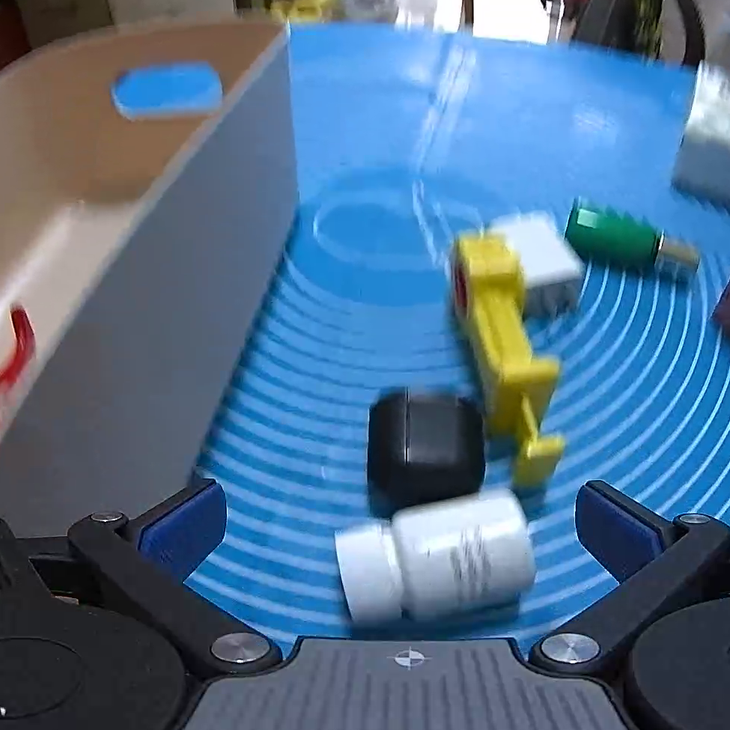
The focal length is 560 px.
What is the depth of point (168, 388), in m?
0.18
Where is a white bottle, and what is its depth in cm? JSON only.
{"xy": [463, 552], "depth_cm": 16.3}
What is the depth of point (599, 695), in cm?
4.9
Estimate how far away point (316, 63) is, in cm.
46.7
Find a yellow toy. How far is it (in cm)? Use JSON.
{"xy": [488, 279], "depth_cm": 23.5}
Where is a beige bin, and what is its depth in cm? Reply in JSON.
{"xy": [139, 238], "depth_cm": 14.0}
